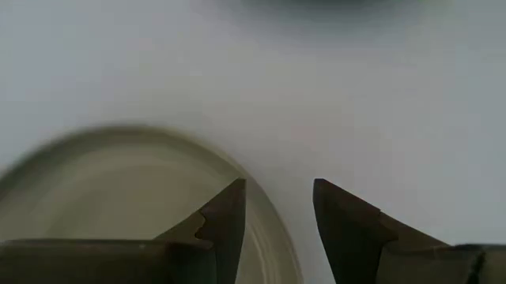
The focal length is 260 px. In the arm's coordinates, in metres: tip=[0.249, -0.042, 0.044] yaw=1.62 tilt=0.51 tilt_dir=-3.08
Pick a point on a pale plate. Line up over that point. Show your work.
Pale plate: at (111, 189)
Where the gripper would land: (272, 188)
Gap right in the image ≈ -0.101 m
Gap up in the image ≈ 0.000 m
Image right, in the arm's axes = (cos(yaw), sin(yaw)) = (cos(1.62), sin(1.62)) = (-0.049, 0.999)
Image up, in the arm's axes = (-sin(yaw), cos(yaw)) = (-0.999, -0.049)
Move = gap right * image right + gap up * image up = -0.101 * (-0.049, 0.999) + 0.000 * (-0.999, -0.049) = (0.005, -0.101) m
Goal = tip + move = (0.249, -0.042) + (0.005, -0.101) = (0.254, -0.143) m
Length of the move = sqrt(0.005^2 + (-0.101)^2) = 0.101 m
Already lined up (within 0.02 m)? 0.101 >= 0.02, so no
